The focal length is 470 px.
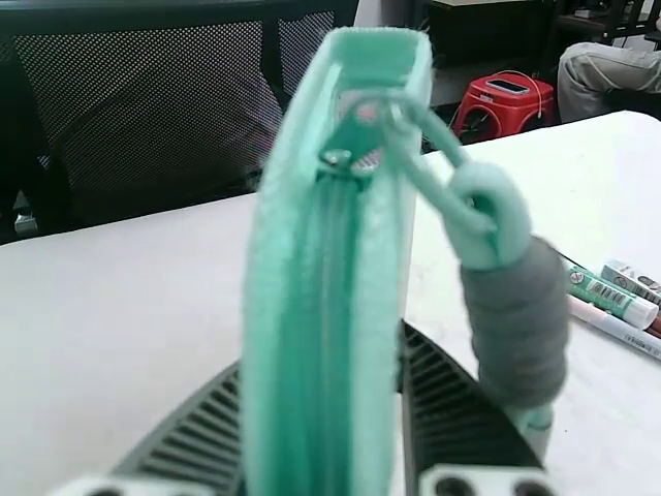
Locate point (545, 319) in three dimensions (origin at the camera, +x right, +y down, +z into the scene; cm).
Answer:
(4.2, 1.5, 8.8)

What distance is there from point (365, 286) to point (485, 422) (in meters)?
0.037

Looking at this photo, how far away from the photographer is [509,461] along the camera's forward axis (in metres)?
0.081

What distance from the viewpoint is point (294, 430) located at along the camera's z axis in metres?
0.081

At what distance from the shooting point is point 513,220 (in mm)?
81

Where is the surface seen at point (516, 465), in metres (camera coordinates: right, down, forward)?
(0.033, 0.038, 0.080)

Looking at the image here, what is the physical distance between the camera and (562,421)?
0.286 m

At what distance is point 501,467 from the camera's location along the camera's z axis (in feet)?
0.261

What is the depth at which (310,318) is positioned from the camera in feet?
0.264

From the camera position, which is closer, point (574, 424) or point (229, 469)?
point (229, 469)

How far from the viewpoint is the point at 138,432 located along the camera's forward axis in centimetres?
27.8

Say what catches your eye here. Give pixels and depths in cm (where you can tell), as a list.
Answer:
- pouch [324, 299]: 8.1 cm
- dark mesh chair [133, 115]

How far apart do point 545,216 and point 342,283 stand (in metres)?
0.451

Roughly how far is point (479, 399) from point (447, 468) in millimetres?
23

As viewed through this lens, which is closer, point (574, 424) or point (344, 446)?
point (344, 446)

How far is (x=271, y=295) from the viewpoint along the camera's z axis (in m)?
0.080

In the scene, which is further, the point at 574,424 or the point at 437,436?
the point at 574,424
